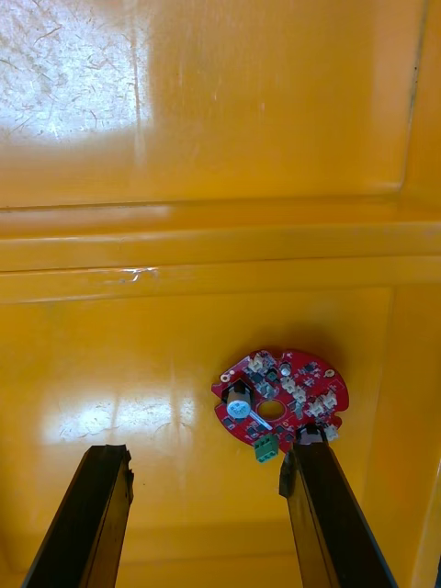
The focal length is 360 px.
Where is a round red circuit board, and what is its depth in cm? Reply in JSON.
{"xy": [302, 389], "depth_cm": 24.2}
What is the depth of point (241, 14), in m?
0.182
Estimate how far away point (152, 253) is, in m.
0.156
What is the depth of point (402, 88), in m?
0.196
